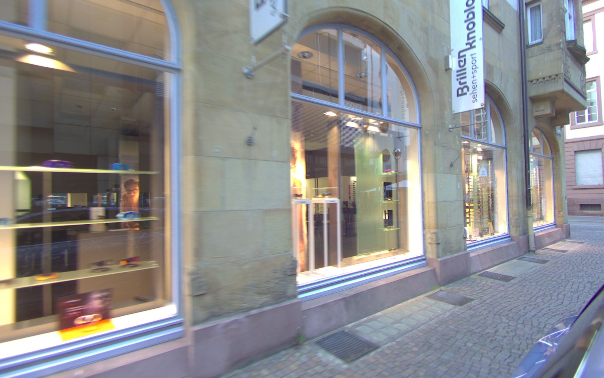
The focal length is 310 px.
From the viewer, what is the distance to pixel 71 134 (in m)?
9.43

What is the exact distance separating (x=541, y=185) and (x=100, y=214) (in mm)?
12374

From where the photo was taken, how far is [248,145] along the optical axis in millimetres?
2861

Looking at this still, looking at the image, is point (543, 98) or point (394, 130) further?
point (543, 98)

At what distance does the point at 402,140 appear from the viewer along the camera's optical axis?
528 cm

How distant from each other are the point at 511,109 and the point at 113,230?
8368mm

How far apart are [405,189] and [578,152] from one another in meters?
22.2

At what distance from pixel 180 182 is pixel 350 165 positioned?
1035cm

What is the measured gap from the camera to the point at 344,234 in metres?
12.4

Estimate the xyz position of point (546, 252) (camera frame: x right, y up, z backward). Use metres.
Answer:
(5.95, -1.54, -7.48)

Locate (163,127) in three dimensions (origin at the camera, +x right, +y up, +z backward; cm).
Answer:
(-121, 50, -281)

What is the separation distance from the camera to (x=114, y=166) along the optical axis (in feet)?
8.85

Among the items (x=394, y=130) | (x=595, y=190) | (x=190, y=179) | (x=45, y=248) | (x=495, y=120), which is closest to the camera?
(x=190, y=179)

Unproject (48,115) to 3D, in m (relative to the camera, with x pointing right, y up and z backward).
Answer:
(-5.86, 1.57, -7.33)

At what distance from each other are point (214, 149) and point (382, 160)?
3.16m

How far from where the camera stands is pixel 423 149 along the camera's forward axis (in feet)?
16.9

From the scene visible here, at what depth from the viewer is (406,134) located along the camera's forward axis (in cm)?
543

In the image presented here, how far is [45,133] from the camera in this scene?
9.19m

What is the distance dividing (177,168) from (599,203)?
85.5 feet

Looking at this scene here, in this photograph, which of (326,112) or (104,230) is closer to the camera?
(104,230)

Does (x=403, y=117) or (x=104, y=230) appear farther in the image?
(x=403, y=117)

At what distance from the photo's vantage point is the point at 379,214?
5.07m

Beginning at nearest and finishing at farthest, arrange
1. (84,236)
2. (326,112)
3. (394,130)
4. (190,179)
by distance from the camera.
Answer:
(190,179) → (84,236) → (326,112) → (394,130)
